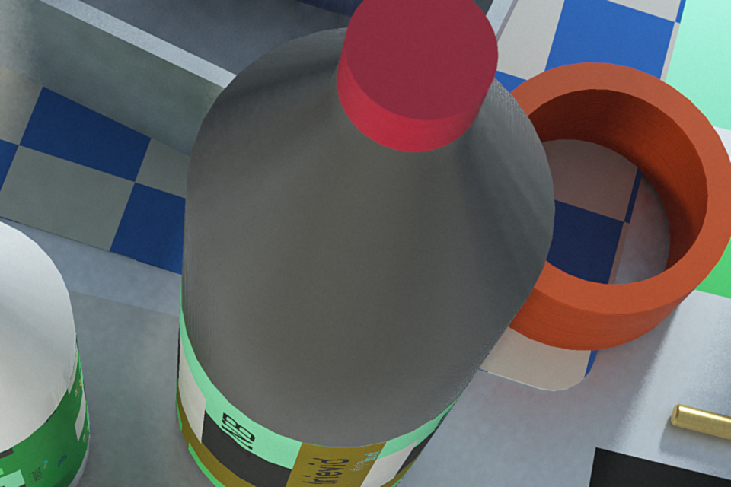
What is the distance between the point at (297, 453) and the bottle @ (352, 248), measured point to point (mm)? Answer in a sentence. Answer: I get 126 millimeters.
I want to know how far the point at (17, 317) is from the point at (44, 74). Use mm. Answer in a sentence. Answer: I get 208 millimeters.
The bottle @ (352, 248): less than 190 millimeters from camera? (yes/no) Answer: no
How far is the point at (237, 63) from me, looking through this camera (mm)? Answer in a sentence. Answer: The depth is 658 millimeters.
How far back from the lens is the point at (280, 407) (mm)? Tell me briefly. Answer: Roughly 430 millimeters from the viewpoint.
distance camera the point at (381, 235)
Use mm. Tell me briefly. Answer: Estimated at 356 millimeters.
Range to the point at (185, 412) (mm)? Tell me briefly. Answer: Estimated at 536 millimeters.
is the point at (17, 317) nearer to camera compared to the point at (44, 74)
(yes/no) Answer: yes
